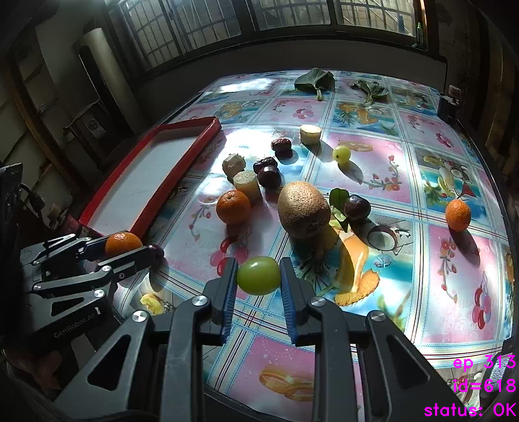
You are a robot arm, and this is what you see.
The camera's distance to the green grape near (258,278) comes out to 0.105 m.
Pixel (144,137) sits 0.410 m from the camera.
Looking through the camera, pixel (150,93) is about 1.545 m away.
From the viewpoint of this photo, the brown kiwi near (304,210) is 0.164 m away.
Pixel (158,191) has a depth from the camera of 0.248 m.
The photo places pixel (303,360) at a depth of 0.121 m.
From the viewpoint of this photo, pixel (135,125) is 1.592 m away.
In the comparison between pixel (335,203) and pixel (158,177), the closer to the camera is pixel (335,203).
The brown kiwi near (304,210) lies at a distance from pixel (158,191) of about 0.195 m.
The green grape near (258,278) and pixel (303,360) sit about 0.088 m from each other.
